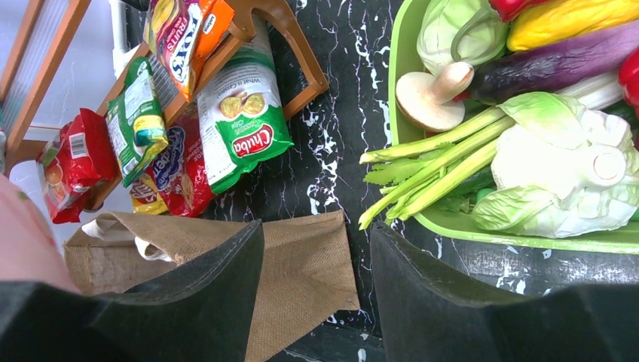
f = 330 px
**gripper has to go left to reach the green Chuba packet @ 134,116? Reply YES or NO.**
YES

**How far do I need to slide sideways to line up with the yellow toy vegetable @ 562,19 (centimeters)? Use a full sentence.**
To line the gripper up with the yellow toy vegetable @ 562,19, it needs to move 21.2cm to the right.

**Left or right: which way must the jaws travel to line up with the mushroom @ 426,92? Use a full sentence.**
Relative to my fingers, the mushroom @ 426,92 is on my right.

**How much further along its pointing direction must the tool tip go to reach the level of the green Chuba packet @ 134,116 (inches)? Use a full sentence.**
The along-axis distance from the fingertips to the green Chuba packet @ 134,116 works out to 11.7in.

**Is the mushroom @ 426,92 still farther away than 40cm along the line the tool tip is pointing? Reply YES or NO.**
NO

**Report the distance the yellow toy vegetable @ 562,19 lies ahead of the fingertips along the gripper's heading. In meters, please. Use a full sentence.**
The remaining forward travel before the fingers are even with the yellow toy vegetable @ 562,19 is 0.202m.

